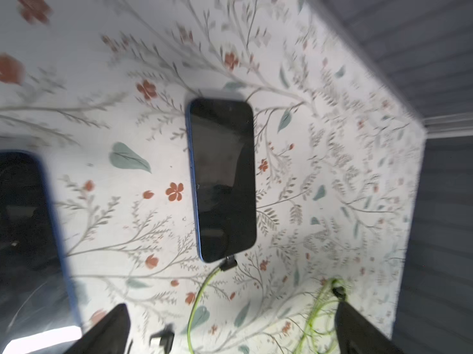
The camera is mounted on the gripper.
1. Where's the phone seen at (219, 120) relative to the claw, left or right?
left
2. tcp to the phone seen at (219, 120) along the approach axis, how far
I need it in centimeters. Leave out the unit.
14.3
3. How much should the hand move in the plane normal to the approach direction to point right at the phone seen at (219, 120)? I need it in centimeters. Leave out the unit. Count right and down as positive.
[-1.0, -5.3]
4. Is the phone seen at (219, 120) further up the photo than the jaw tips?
yes
